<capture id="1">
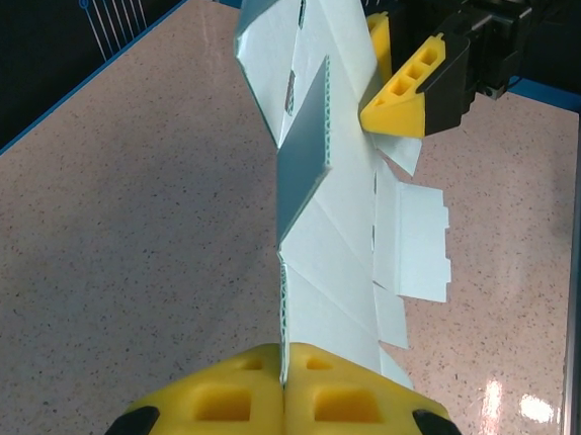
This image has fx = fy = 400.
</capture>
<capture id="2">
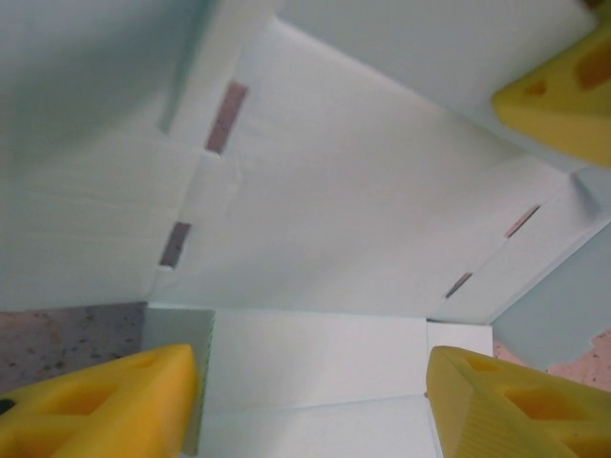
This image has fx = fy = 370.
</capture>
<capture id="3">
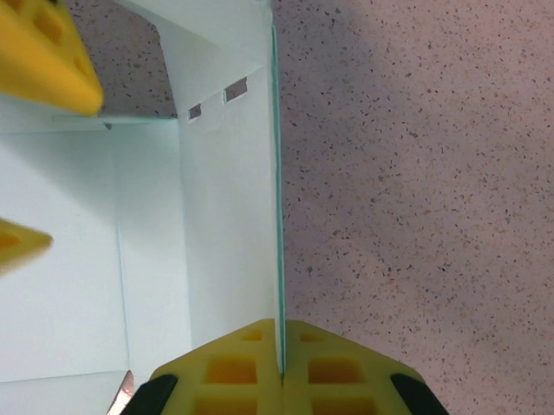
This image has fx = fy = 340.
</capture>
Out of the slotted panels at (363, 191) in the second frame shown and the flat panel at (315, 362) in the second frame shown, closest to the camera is the slotted panels.
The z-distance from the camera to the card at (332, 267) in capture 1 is 0.17 meters.
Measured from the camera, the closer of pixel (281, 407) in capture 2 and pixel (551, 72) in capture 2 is pixel (551, 72) in capture 2.
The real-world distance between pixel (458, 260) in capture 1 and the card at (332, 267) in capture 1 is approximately 0.33 meters.
